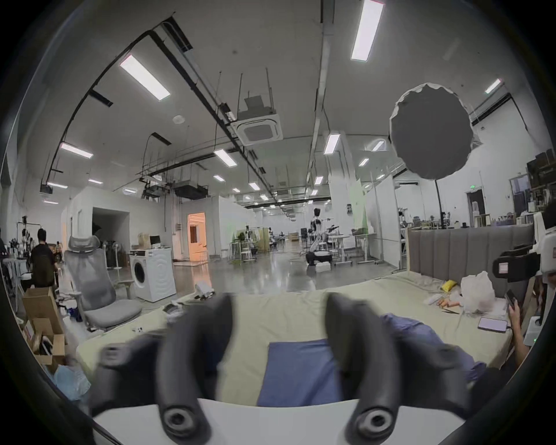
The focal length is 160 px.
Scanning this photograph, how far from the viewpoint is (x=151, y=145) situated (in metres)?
5.155

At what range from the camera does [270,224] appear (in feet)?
25.332

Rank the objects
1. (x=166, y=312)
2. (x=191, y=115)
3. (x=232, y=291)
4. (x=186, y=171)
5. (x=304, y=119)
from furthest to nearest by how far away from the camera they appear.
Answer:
(x=186, y=171)
(x=304, y=119)
(x=191, y=115)
(x=232, y=291)
(x=166, y=312)

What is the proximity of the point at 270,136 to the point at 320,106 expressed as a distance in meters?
1.731

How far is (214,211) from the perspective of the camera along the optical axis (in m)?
7.018

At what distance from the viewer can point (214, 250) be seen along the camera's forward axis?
6.827 meters

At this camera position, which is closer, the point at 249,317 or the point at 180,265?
the point at 249,317

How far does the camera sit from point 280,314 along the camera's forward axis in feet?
2.797

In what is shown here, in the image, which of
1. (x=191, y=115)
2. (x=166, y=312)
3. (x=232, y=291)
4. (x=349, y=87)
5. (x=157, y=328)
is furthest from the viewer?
(x=191, y=115)

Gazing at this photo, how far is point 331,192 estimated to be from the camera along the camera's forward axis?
6.244 m

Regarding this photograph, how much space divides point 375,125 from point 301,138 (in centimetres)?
331.7

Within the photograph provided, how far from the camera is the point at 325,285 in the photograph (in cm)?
261.3

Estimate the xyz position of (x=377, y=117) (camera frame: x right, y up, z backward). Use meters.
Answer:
(3.909, 4.176, -4.860)

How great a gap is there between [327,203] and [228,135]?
532.3 centimetres

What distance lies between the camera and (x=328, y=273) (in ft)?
10.925

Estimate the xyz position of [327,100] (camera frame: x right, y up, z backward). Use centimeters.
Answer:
(163.4, 410.9, -437.8)

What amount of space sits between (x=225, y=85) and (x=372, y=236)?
5916 millimetres

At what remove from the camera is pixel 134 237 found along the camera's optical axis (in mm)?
5064

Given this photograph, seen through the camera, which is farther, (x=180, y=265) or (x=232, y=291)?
(x=180, y=265)

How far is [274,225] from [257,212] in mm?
1090

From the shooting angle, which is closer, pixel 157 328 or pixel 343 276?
pixel 157 328

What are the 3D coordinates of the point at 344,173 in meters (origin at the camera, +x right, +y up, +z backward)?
(2.689, 2.038, -6.197)

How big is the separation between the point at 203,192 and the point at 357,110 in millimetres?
7319
